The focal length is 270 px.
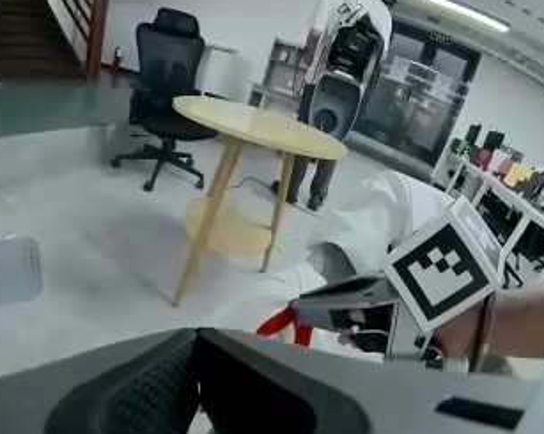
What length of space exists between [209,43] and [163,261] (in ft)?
10.982

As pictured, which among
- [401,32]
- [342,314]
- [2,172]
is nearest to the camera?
[342,314]

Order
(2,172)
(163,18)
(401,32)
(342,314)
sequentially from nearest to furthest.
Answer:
(342,314) < (2,172) < (163,18) < (401,32)

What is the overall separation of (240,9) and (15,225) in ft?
11.655

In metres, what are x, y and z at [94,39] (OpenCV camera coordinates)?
(-2.142, -2.312, 2.486)

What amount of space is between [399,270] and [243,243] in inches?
33.84

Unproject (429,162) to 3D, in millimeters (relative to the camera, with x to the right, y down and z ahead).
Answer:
(3071, -992, 5061)

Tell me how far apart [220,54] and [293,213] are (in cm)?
224.0

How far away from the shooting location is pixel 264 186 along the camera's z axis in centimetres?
227.3

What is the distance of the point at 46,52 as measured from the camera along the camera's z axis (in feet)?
7.752

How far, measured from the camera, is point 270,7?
2.829 meters

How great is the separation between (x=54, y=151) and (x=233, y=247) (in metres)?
1.312

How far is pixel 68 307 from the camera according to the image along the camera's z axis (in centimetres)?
75.2

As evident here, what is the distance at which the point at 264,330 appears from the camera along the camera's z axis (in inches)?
11.25

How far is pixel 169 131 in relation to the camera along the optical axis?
141.1 centimetres

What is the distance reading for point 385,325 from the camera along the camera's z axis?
0.774 ft

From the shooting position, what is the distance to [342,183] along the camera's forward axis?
305.0 centimetres

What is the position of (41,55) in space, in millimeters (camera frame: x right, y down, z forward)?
(-2904, -2166, 2287)

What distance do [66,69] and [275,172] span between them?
10.002 ft

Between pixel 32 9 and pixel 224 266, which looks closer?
pixel 224 266

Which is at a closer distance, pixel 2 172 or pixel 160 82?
pixel 2 172

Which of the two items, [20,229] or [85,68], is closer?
[20,229]

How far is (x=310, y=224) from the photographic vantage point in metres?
1.978
